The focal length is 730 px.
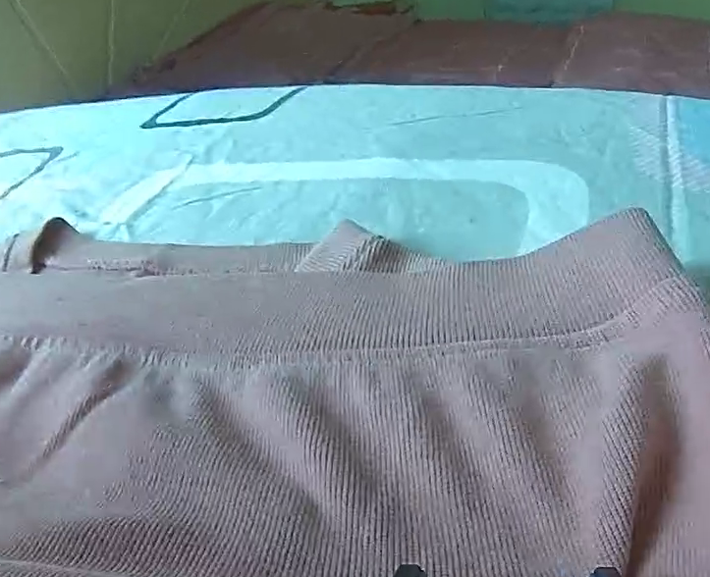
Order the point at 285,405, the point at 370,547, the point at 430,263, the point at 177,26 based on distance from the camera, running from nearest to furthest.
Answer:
the point at 370,547, the point at 285,405, the point at 430,263, the point at 177,26

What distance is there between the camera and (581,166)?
33.2 cm

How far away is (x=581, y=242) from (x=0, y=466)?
0.206 meters

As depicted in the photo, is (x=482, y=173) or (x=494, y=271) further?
(x=482, y=173)

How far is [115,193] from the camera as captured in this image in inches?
15.76

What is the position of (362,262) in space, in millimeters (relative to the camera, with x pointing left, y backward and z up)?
(-3, -277, 10)

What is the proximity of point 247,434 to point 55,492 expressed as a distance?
0.061 metres

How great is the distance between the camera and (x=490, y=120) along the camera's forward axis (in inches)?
15.48

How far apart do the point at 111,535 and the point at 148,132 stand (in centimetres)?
35.5

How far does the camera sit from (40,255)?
1.159ft

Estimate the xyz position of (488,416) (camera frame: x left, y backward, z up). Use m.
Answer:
(-0.036, -0.195, -0.035)

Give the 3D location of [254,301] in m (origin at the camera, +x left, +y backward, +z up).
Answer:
(0.037, -0.270, -0.004)

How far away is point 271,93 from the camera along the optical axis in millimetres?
500

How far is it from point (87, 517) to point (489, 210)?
8.01 inches

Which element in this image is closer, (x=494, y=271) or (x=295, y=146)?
(x=494, y=271)

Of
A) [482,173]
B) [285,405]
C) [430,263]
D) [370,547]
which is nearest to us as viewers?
[370,547]

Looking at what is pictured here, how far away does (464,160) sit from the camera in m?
0.354

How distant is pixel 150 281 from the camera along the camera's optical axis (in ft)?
0.983

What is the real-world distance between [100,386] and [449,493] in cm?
12.9

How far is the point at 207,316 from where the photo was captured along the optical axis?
26.8 centimetres

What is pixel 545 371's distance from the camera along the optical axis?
206mm

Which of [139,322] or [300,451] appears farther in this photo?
[139,322]

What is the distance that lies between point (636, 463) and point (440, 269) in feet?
0.388
